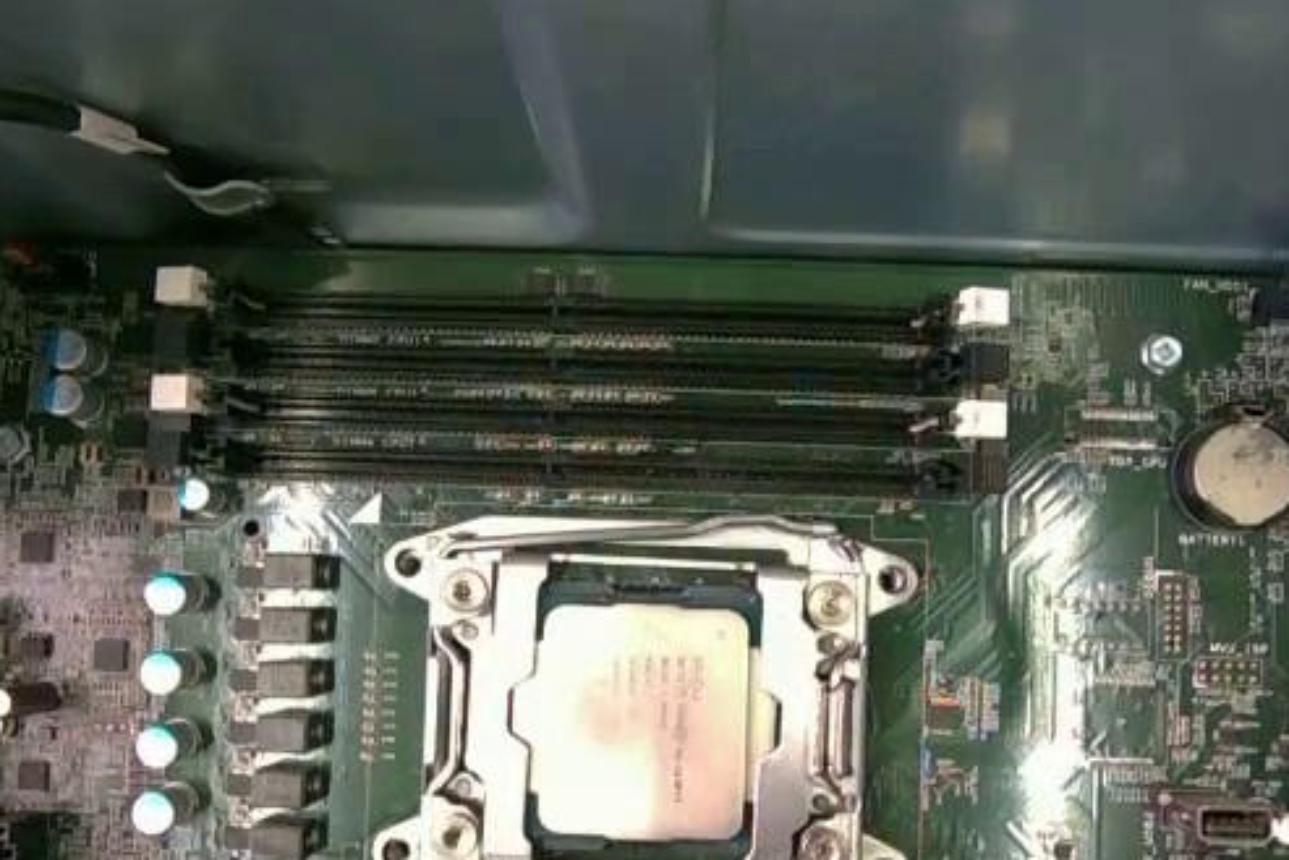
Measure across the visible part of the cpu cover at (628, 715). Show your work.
Physical size ~ 8.3 cm
Edge pixels: (428, 710), (867, 722)
Size in the image = sqrt((867 - 428)**2 + (722 - 710)**2) = 439 px
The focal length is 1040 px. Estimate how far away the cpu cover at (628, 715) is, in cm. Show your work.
Depth = focal length * physical size / size in the image = 1040 * 8.3 / 439 = 19.7 cm
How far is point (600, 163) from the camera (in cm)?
17.0
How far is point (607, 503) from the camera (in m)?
0.202
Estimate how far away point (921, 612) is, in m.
0.201
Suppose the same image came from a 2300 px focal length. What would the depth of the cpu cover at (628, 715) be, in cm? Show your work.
Depth = focal length * physical size / size in the image = 2300 * 8.3 / 439 = 43.5 cm
